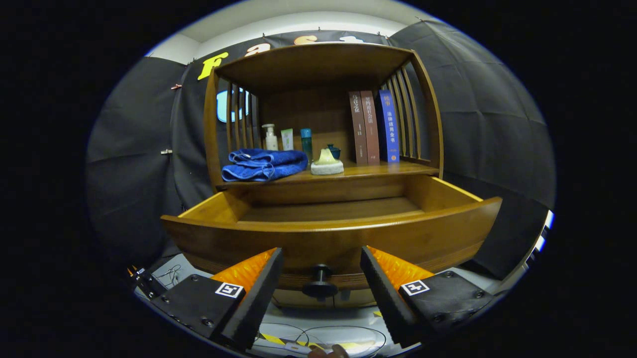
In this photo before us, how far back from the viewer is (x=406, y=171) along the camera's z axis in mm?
311

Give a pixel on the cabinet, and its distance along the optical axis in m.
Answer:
(324, 124), 0.620 m

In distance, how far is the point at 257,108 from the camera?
0.58 m

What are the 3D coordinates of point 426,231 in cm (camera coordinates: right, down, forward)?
(10.1, 5.2, 12.9)

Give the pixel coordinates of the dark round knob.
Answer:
[320, 282]

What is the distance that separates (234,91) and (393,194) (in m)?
0.65

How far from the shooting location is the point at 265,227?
5.58 inches

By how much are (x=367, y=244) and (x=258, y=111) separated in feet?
2.29

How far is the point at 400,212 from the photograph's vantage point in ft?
1.17

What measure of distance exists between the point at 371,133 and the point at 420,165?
0.627ft

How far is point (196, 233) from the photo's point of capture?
0.15 m

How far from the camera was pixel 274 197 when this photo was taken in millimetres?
477

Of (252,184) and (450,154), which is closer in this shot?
(252,184)

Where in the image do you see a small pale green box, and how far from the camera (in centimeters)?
[287, 139], 55.6 centimeters

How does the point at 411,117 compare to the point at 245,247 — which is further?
the point at 411,117

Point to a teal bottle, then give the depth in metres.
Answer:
(306, 143), 0.558 metres

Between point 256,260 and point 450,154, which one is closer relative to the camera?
point 256,260

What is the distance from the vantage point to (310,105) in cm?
60.0

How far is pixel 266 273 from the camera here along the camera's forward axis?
9.2 centimetres

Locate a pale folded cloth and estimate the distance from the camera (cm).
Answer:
(327,164), 35.1 cm

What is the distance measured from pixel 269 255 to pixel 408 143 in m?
0.49

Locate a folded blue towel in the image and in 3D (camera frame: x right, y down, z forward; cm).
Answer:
(263, 165), at (-13.2, -5.2, 34.6)

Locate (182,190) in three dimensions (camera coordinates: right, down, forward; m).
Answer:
(-1.132, 0.047, 0.960)
